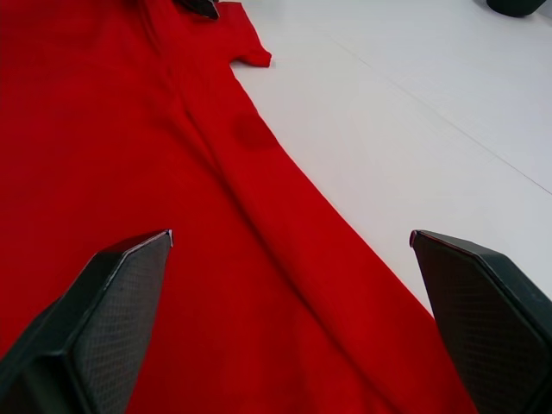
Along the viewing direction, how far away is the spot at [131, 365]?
7.1 centimeters.
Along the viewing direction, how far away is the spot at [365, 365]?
14.8 centimeters.
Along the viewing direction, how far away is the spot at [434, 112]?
29.6 centimeters.
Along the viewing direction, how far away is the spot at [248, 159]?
22.5 centimeters.
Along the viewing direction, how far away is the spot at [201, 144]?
22.9 centimeters.
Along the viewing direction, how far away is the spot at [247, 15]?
36.1 centimeters.
